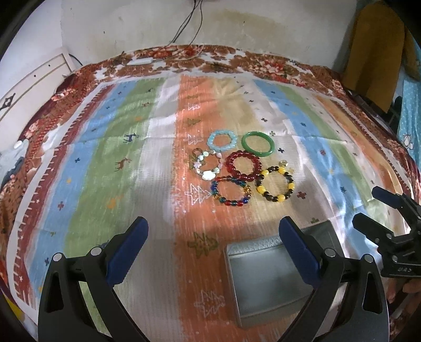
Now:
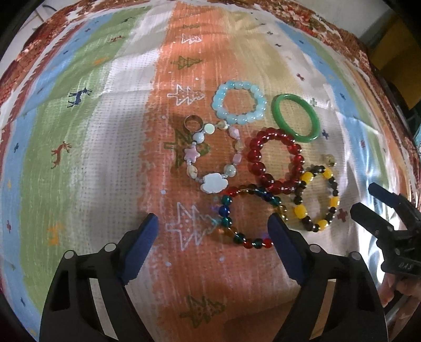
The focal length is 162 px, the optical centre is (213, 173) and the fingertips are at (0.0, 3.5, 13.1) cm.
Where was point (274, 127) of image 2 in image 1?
[241, 150]
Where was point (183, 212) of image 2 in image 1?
[193, 188]
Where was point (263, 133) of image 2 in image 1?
[234, 153]
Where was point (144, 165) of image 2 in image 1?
[174, 167]
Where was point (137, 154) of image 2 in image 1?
[170, 164]
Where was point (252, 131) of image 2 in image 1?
[228, 153]
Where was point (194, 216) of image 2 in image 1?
[199, 190]
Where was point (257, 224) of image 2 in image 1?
[233, 195]
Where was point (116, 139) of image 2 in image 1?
[158, 157]
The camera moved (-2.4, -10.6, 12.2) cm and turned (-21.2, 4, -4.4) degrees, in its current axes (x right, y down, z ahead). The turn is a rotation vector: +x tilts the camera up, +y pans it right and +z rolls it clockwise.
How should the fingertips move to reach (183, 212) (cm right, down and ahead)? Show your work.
Match in image 1: (193, 188)
Lens distortion: small
Corrected for the turn = (193, 188) rotated by (21.2, -4, 4.4) degrees = (182, 125)
Disparity in y = 125 - 212 = -87 px
Pixels from centre = 125 - 173 = -48 px
Depth = (focal length × move down - pixels from centre × move ahead) / disparity = (162 × (-10.6) - (-48) × 12.2) / (-87) = (-1717.2 - (-585.6)) / (-87) = -1131.6 / (-87) = 13.0 cm
Right of the camera = (x - centre x) × depth / focal length = (183 - 213) × 13.0 / 162 = -2.4 cm
Down from the camera = (y - centre y) × depth / focal length = (212 - 173) × 13.0 / 162 = 3.1 cm
Offset = (right, down, depth) - fingertips = (-2.4, 3.1, 13.0) - (0.0, 3.5, 13.1) = (-2.4, -0.4, -0.1) cm
Between the fingers? maybe
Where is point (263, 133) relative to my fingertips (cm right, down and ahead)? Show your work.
Match in image 1: (234, 153)
Lens distortion: small
Corrected for the turn = (234, 153) rotated by (21.2, -4, 4.4) degrees = (228, 88)
Disparity in y = 88 - 133 = -45 px
Pixels from centre = 88 - 173 = -85 px
Depth = (focal length × move down - pixels from centre × move ahead) / disparity = (162 × (-10.6) - (-85) × 12.2) / (-45) = (-1717.2 - (-1037)) / (-45) = -680.2 / (-45) = 15.1 cm
Right of the camera ≈ 5.0 cm
Down from the camera ≈ -3.9 cm
Offset = (right, down, depth) - fingertips = (5.0, -3.9, 15.1) - (0.0, 3.5, 13.1) = (5.0, -7.4, 2.0) cm
Between the fingers? no
